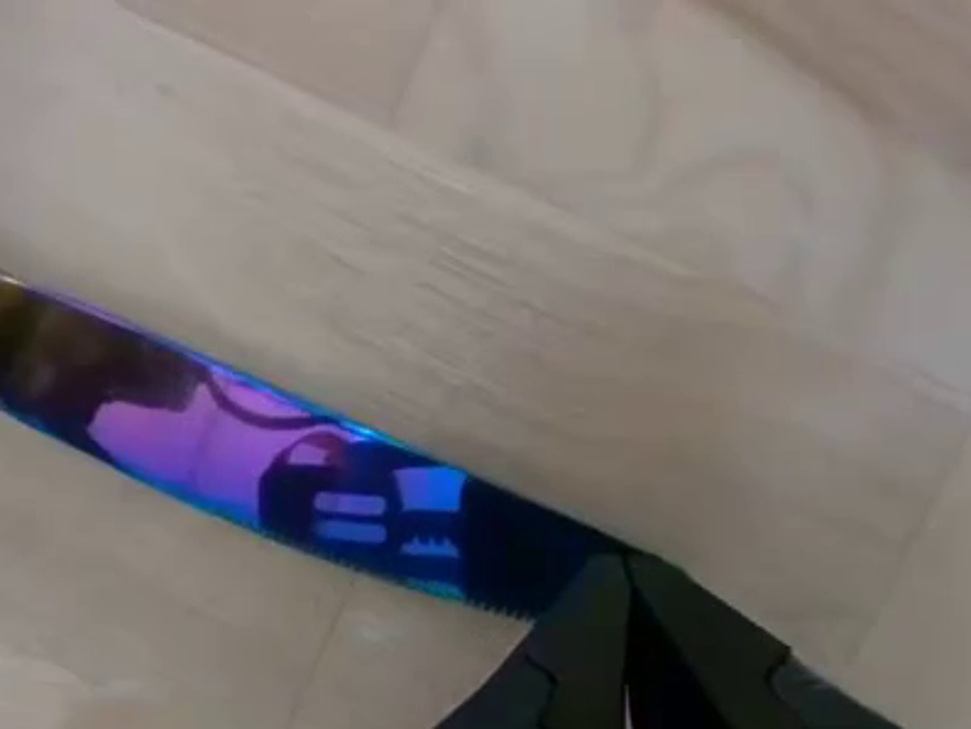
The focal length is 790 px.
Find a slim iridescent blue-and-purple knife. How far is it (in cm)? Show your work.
Pixel: (287, 468)
Edges: (139, 478), (194, 353)
Size in the image = sqrt((194 - 139)**2 + (478 - 353)**2) = 137 px
Real size ~ 1.9 cm
Depth = focal length * real size / size in the image = 790 * 1.9 / 137 = 11.0 cm
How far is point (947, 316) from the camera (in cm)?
10.1
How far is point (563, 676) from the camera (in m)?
0.07
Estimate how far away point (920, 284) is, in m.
0.10
